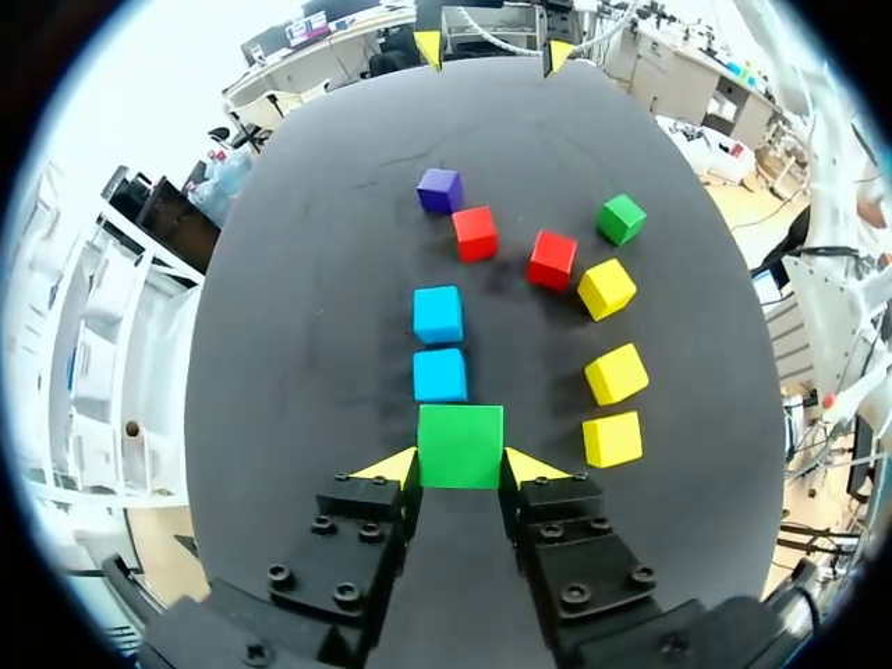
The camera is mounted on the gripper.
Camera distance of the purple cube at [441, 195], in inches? Approx. 9.2in.
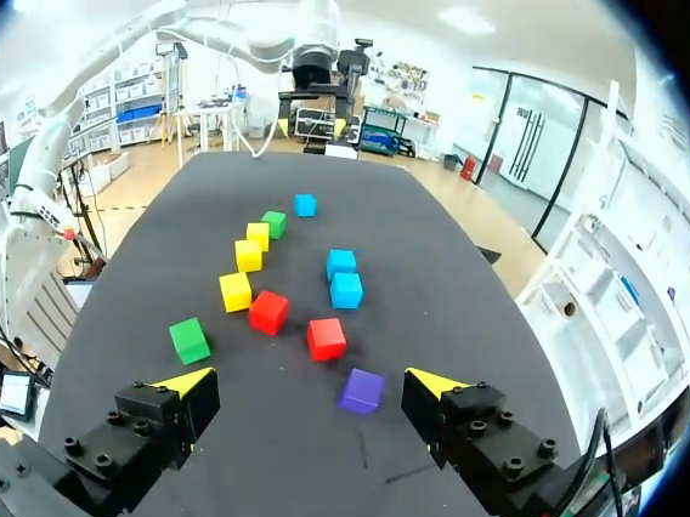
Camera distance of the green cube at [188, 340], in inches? Approx. 8.1in.
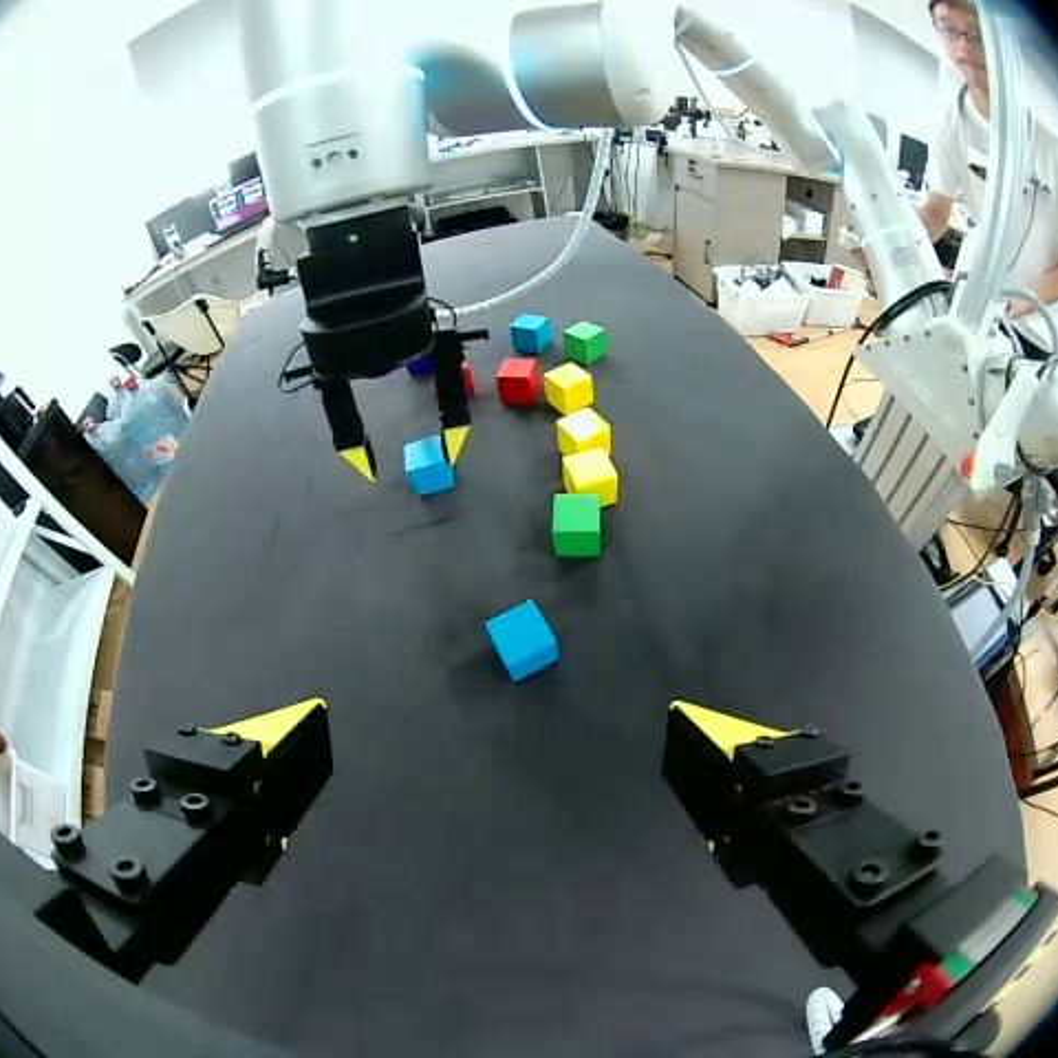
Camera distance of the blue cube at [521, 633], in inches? Approx. 9.8in.
